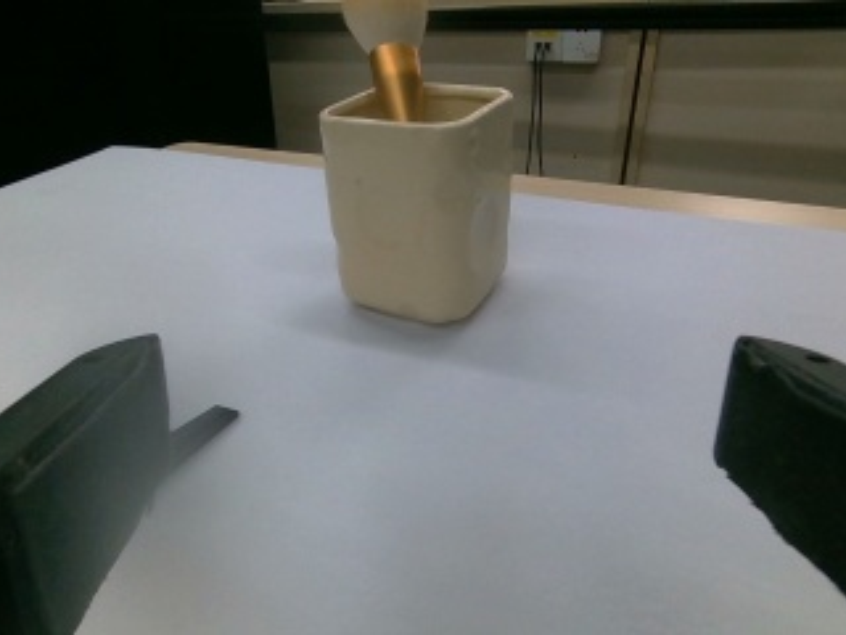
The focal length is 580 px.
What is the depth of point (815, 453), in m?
0.065
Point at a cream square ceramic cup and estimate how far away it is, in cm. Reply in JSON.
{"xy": [416, 175], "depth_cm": 26.1}
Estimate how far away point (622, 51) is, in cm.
133.0
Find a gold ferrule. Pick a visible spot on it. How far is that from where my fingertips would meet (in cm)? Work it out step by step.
Where the fingertips would meet: at (435, 349), depth ≈ 11.2 cm
Gold ferrule: at (392, 59), depth ≈ 30.2 cm
Ahead = object depth − fingertip depth = 30.2 − 11.2 = 19.0 cm
Right of the fingertips ≈ -0.7 cm
Down from the fingertips ≈ -14.2 cm
Straight-line distance = √(ahead² + right² + down²) = √(19.0² + (-0.7)² + (-14.2)²) = 23.7 cm
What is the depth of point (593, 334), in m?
0.295
